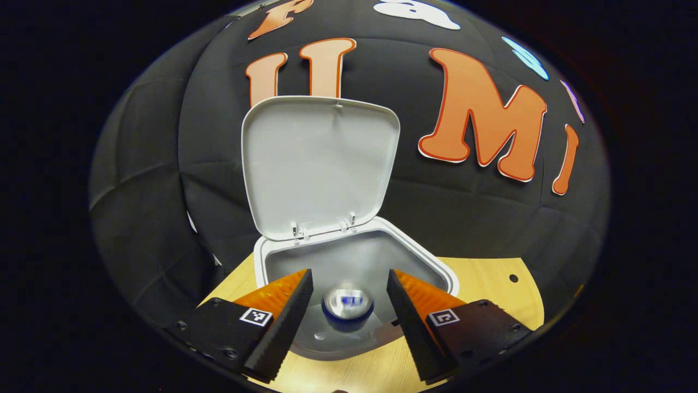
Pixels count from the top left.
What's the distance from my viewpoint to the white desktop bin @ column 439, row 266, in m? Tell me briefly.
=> 0.190 m, roughly.
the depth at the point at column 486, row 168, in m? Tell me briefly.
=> Close to 0.323 m.
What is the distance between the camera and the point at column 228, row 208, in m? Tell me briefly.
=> 0.554 m from the camera.
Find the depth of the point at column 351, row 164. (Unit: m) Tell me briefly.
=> Approximately 0.227 m.
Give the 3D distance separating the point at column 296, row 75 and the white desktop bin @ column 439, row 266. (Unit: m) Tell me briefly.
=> Around 0.498 m, point to point.
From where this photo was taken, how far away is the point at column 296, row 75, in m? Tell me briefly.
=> That's 0.292 m.
